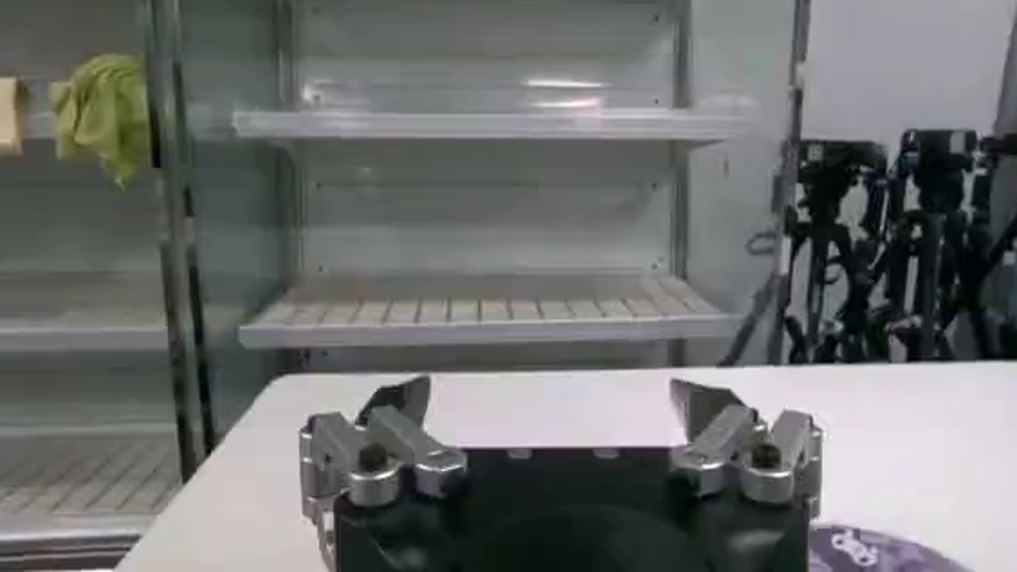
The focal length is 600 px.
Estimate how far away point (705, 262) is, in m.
1.314
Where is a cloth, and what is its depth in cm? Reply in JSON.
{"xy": [100, 100], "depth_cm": 93.2}
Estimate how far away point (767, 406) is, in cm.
61.0
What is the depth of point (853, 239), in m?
1.181
